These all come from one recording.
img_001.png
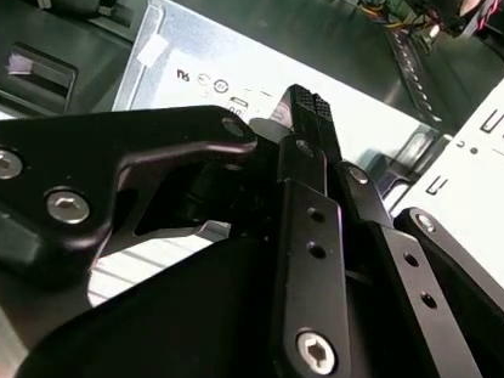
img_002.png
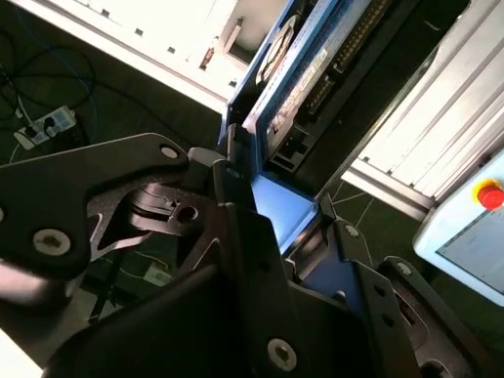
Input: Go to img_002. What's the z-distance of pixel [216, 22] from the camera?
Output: 42.6 cm
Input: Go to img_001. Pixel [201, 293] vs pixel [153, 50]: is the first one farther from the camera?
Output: No
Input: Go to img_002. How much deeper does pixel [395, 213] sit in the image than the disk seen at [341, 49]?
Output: 148.4 cm
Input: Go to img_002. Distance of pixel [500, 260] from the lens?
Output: 55.8 cm
